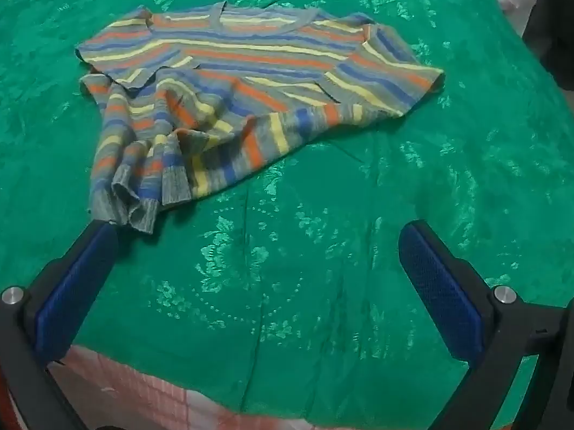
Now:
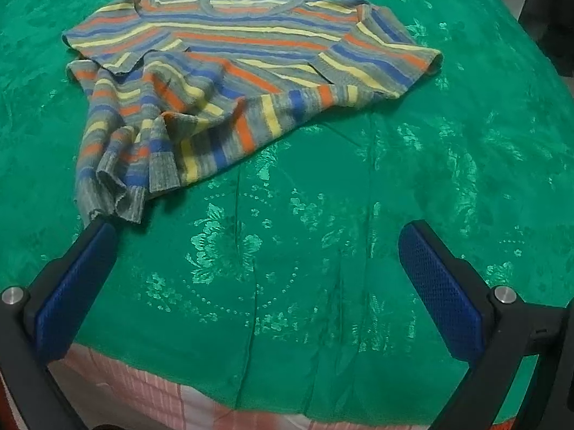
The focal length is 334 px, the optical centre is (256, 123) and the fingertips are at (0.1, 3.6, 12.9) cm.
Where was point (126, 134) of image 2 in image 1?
[139, 148]
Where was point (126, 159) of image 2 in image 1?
[139, 173]
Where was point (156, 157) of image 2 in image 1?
[169, 171]
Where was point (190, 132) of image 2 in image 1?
[201, 148]
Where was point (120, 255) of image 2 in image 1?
[131, 263]
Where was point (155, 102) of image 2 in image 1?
[168, 118]
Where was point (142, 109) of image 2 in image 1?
[155, 124]
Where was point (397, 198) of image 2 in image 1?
[398, 213]
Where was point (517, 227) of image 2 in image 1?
[515, 241]
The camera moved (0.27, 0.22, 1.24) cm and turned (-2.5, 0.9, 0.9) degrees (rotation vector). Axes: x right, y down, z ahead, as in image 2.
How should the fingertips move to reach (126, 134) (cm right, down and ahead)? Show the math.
Match in image 1: (139, 148)
Lens distortion: small
Without the rotation = (139, 148) rotated by (2.5, -0.9, -0.9) degrees = (134, 135)
Parallax in x = 134 − 126 = 8 px, too small to triangulate
Depth by eye ≈ 28.0 cm
Right of the camera ≈ -11.5 cm
Down from the camera ≈ 1.0 cm
From the fingertips = (right, down, depth) − fingertips = (-11.5, 1.0, 28.0) − (0.1, 3.6, 12.9) = (-11.6, -2.6, 15.1) cm
If I closed now, would that point be between the fingertips? no
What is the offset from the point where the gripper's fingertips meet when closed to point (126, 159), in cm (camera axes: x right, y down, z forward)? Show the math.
Match in image 1: (139, 173)
Lens distortion: small
Without the rotation = (139, 173) rotated by (2.5, -0.9, -0.9) degrees = (134, 160)
Parallax in x = 134 − 126 = 8 px, too small to triangulate
Depth by eye ≈ 26.7 cm
Right of the camera ≈ -11.0 cm
Down from the camera ≈ 3.1 cm
From the fingertips = (right, down, depth) − fingertips = (-11.0, 3.1, 26.7) − (0.1, 3.6, 12.9) = (-11.1, -0.5, 13.8) cm
If I closed now, would that point be between the fingertips? no
